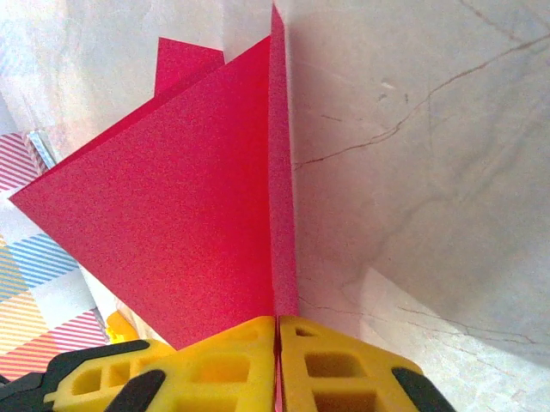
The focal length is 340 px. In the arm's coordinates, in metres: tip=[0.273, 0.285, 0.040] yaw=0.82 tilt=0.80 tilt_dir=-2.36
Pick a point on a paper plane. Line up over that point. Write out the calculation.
Paper plane: at (189, 232)
Spot straight below the gripper: (341, 285)
Gap right in the image ≈ -0.052 m
Gap up in the image ≈ 0.010 m
Image right, in the arm's axes = (cos(yaw), sin(yaw)) = (cos(0.82), sin(0.82)) = (0.682, 0.731)
Image up, in the arm's axes = (-sin(yaw), cos(yaw)) = (-0.731, 0.682)
Move = gap right * image right + gap up * image up = -0.052 * (0.682, 0.731) + 0.010 * (-0.731, 0.682) = (-0.043, -0.031) m
Goal = tip + move = (0.273, 0.285) + (-0.043, -0.031) = (0.230, 0.254) m
Length of the move = sqrt((-0.043)^2 + (-0.031)^2) = 0.053 m
Lined up before the move (within 0.02 m)? 0.053 >= 0.02, so no
